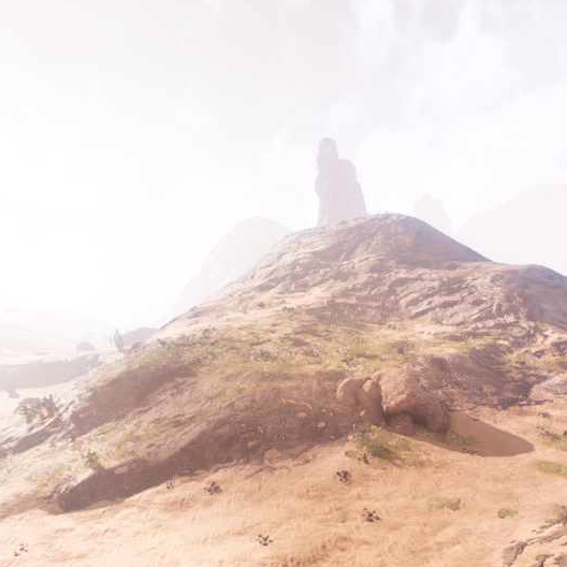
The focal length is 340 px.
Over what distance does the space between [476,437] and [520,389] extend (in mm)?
7296

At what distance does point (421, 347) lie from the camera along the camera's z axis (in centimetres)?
2544

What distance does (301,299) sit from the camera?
38.4 metres

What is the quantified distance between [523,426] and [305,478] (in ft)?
39.2

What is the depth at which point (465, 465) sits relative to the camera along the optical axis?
47.6ft

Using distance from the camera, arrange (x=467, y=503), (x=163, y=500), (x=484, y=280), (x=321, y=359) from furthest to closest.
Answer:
1. (x=484, y=280)
2. (x=321, y=359)
3. (x=163, y=500)
4. (x=467, y=503)

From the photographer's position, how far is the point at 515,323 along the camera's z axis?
100 feet

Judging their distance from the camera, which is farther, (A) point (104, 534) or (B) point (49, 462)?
(B) point (49, 462)

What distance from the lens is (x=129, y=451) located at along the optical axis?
15989mm

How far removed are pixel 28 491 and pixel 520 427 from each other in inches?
915

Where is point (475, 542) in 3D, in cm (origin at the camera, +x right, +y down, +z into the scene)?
(543, 737, 956)

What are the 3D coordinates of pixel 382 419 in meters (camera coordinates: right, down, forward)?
(5.22, 7.18, 17.89)

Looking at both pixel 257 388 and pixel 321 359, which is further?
pixel 321 359

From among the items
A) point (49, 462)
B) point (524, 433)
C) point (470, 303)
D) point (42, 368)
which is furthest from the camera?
point (42, 368)

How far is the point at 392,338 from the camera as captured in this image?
27292 mm

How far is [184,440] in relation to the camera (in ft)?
53.8

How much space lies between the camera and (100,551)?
10943mm

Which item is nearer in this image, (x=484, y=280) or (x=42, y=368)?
(x=484, y=280)

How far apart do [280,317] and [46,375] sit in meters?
53.2

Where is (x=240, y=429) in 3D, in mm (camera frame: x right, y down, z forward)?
(-2157, 7244, 16727)

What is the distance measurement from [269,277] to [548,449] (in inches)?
1391

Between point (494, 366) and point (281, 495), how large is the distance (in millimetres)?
18343

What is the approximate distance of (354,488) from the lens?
13395mm
